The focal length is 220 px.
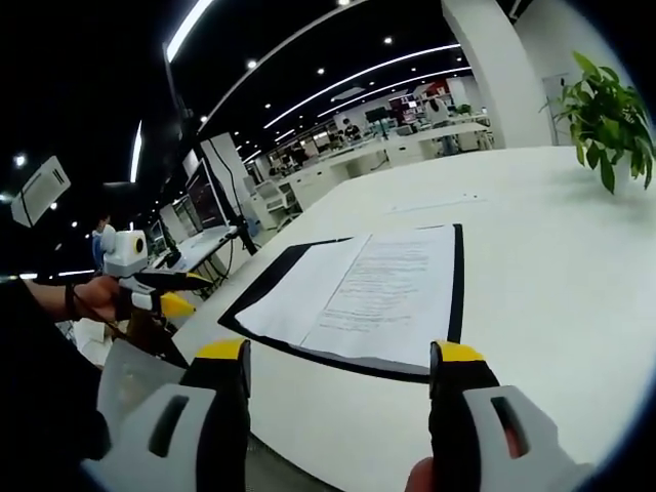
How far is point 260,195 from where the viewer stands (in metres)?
3.42

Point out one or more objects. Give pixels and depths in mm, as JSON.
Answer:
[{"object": "folder", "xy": [359, 292], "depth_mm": 330}]

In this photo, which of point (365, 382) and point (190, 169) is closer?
point (365, 382)

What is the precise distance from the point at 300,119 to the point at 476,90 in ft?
18.50

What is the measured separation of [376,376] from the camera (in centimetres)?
20.6

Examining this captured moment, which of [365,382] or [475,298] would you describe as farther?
[475,298]

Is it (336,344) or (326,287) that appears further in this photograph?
(326,287)

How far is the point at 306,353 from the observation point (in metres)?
0.28

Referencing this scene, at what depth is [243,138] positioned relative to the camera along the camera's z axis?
4.80 m

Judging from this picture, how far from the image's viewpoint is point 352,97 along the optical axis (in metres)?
5.20

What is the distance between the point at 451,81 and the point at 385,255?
7.84m

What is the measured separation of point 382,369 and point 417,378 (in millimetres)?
42

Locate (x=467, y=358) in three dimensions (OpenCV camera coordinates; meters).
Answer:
(0.081, 0.066, 0.104)

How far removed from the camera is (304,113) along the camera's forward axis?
203.03 inches

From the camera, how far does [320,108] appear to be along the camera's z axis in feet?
17.07

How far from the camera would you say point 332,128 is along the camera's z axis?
5419mm

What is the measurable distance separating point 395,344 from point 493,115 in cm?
297.0

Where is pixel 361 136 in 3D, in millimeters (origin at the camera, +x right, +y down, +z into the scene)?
(661, -2995, 5113)
